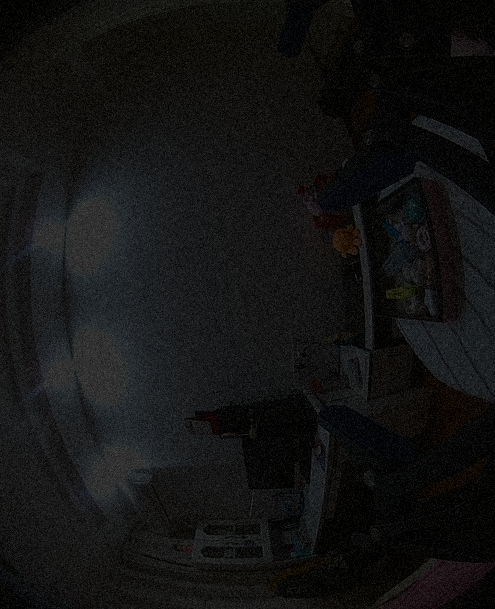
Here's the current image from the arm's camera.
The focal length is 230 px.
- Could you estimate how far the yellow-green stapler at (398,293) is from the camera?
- About 0.44 m.
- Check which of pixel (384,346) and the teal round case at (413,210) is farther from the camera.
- Pixel (384,346).
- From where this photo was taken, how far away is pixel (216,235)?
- About 1.51 m.
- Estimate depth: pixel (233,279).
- About 1.52 m.
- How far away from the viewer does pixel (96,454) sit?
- About 1.51 m.
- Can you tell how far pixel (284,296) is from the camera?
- About 1.53 m.
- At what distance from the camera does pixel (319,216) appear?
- About 1.46 m.
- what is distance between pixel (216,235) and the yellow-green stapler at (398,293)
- About 1.29 m.
